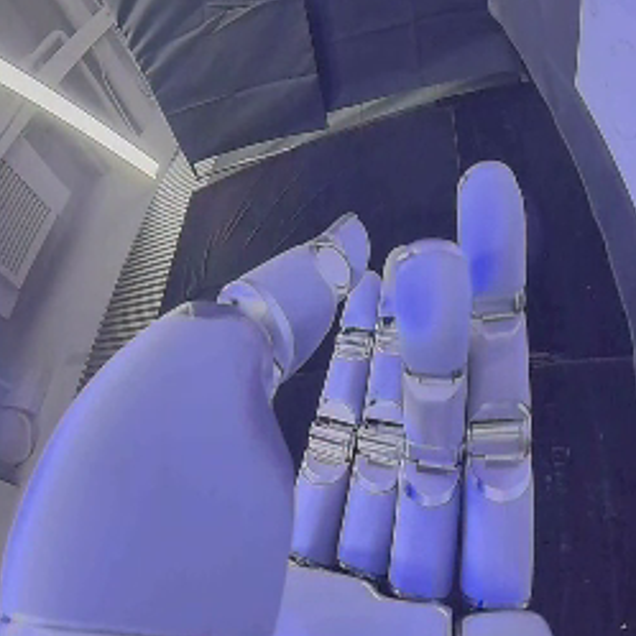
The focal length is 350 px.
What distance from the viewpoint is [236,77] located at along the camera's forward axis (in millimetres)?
1000

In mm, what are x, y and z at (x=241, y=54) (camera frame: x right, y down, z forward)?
(-211, -643, 938)

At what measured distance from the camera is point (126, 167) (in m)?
1.62

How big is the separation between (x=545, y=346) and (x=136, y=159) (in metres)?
1.86

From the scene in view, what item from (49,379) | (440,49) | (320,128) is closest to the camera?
(440,49)

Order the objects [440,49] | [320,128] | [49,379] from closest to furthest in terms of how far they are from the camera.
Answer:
[440,49]
[320,128]
[49,379]

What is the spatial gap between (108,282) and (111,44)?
3.845ft

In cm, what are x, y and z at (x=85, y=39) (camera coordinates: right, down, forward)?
(-120.6, -127.4, 142.7)

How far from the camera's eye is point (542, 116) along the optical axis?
2.733ft

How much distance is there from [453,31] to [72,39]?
180.6 cm

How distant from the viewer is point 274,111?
1081mm

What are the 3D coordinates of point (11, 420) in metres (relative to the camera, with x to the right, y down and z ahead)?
(-1.391, 0.344, 1.157)

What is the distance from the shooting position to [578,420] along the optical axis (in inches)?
24.40

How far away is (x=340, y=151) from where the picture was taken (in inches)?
42.57

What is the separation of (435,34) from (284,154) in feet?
1.94

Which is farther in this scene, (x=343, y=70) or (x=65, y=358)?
(x=65, y=358)

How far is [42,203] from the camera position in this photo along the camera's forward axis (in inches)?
54.39

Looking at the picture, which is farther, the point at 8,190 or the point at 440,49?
the point at 8,190

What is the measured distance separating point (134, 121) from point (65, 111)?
0.94m

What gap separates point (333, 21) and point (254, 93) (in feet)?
1.03

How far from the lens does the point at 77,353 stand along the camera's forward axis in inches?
57.46

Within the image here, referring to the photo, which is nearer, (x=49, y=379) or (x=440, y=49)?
(x=440, y=49)

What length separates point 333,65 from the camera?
0.97 m
